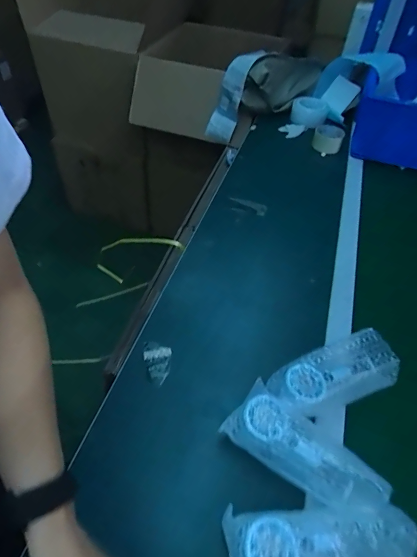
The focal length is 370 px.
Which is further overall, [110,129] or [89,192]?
[89,192]

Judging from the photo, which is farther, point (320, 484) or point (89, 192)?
point (89, 192)

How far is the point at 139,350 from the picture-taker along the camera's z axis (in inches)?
23.40

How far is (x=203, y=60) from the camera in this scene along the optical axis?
1214 millimetres

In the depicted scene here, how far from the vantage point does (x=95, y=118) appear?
142.9 cm

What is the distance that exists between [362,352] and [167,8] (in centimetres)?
127.1

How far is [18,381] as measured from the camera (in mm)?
322

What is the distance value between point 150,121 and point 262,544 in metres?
1.314

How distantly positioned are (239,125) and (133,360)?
0.869 meters

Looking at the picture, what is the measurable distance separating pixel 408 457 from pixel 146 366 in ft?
3.202

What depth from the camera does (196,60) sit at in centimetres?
121.6

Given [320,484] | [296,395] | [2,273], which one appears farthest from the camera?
[296,395]

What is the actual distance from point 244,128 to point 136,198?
66.1 centimetres

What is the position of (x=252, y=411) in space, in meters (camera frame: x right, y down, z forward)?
(0.057, 0.170, 0.471)

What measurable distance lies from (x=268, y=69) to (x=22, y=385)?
1056 mm

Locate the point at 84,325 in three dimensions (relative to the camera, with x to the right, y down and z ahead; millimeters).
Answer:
(-462, 177, 1370)

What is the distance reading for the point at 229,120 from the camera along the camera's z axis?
1.140m

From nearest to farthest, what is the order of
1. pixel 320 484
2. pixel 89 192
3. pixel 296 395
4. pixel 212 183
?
pixel 320 484, pixel 296 395, pixel 212 183, pixel 89 192

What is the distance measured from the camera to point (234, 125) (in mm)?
1131

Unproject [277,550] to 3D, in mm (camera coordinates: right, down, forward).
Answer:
(70, 277, 373)

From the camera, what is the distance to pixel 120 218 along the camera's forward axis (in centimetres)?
167.6

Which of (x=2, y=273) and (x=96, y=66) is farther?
(x=96, y=66)

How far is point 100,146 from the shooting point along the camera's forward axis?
58.80 inches
